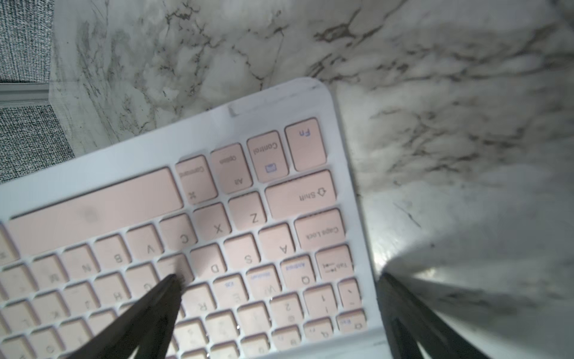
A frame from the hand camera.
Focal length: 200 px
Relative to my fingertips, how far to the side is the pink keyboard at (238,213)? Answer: 0.021 metres to the left
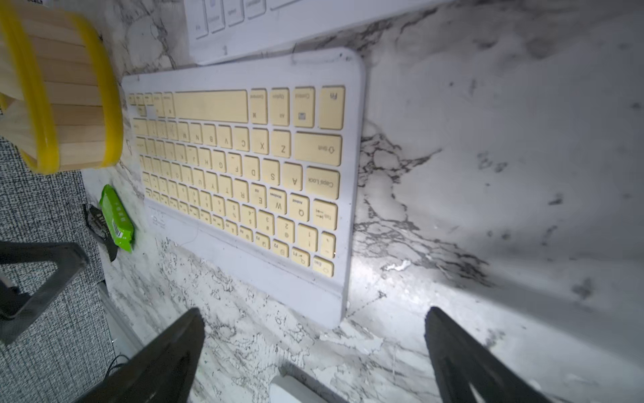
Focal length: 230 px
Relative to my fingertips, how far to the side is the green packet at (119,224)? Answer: 0.263 metres to the left
